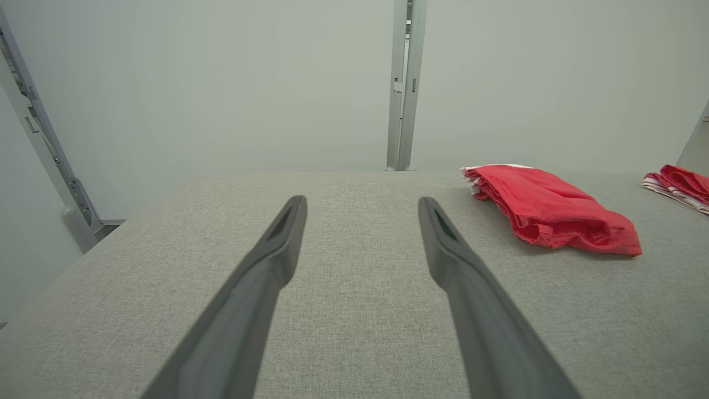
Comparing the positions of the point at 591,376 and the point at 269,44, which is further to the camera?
the point at 269,44

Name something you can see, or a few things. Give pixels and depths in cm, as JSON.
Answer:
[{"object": "garment", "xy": [548, 210], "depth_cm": 28.6}]

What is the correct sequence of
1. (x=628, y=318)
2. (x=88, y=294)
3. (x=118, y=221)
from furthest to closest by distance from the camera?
1. (x=118, y=221)
2. (x=88, y=294)
3. (x=628, y=318)

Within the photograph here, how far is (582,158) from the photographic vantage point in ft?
2.79

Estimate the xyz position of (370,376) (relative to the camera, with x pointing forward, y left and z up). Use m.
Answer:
(0.199, -0.012, -0.140)

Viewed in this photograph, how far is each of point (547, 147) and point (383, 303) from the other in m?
0.86

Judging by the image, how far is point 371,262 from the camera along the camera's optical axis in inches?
11.44

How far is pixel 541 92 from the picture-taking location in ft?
2.47

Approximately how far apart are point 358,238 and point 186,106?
71.0cm

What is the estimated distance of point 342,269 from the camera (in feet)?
0.93

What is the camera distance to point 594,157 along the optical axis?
0.85m

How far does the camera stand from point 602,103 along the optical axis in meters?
0.77

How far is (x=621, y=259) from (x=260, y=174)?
1.761 feet

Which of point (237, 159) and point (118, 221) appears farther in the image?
point (118, 221)

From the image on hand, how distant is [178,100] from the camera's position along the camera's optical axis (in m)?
0.75

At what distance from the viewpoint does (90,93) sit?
2.384ft

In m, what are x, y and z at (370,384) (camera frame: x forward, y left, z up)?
(0.194, -0.012, -0.143)

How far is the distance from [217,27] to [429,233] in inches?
31.54
